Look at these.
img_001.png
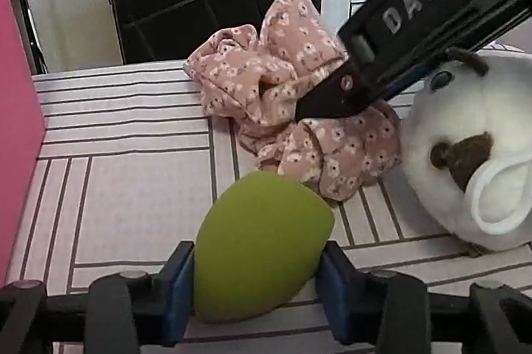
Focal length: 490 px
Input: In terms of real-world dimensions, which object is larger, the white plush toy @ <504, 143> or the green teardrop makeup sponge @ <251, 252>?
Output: The white plush toy.
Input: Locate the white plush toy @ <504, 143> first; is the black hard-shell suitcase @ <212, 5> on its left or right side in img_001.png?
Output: Left.
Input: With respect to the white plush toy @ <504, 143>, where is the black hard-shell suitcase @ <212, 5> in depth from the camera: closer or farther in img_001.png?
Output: Farther.
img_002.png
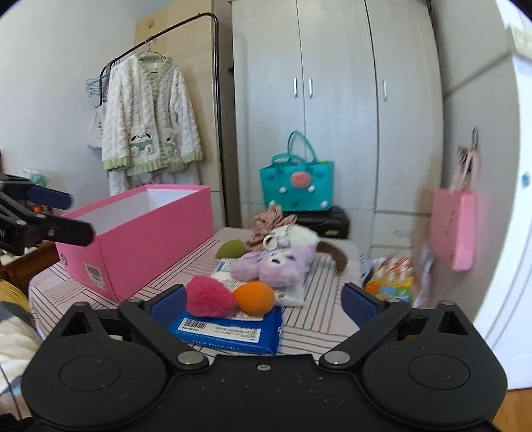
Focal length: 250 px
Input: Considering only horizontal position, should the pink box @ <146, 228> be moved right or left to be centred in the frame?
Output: Right.
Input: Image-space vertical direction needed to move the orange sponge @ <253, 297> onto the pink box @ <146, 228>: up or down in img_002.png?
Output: Up.
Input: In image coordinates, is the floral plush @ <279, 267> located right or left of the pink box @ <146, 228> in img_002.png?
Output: Right.
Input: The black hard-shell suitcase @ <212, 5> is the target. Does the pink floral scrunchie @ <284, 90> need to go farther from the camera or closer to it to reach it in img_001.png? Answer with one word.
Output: Farther.
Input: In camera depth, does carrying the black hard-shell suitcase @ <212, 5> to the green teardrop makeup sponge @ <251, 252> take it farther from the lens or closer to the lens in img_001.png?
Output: Closer.
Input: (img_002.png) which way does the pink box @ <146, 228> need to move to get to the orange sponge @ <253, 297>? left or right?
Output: Right.
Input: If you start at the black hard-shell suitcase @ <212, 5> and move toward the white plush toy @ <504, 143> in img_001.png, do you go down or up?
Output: Down.
